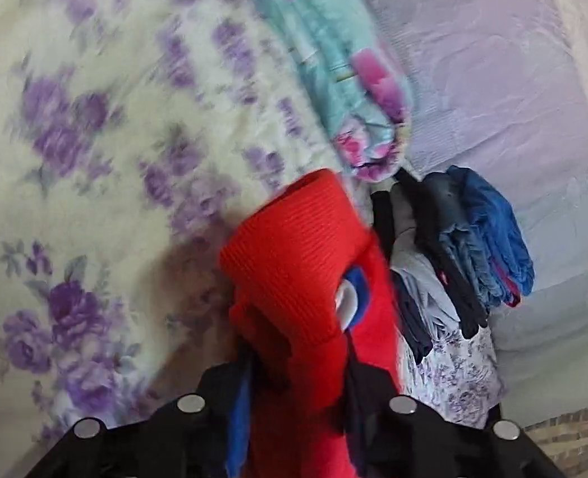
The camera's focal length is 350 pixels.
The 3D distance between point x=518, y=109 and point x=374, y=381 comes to 34.3 inches.
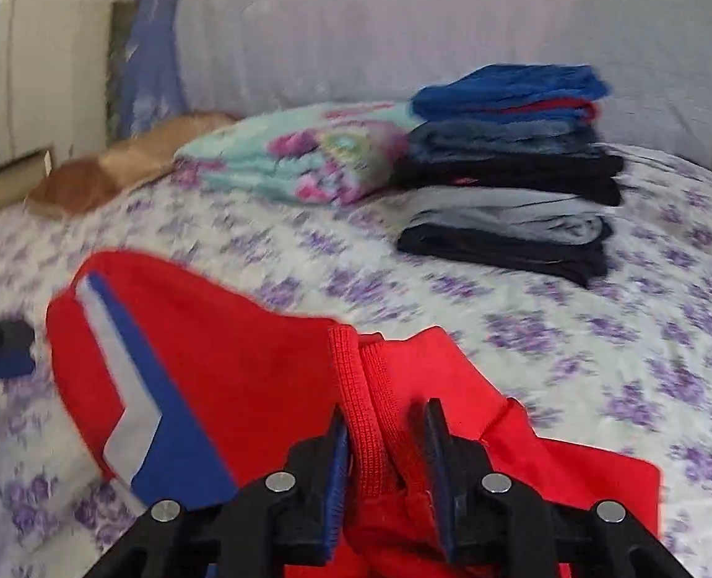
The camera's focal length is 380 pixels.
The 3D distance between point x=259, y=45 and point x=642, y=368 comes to 44.8 inches.
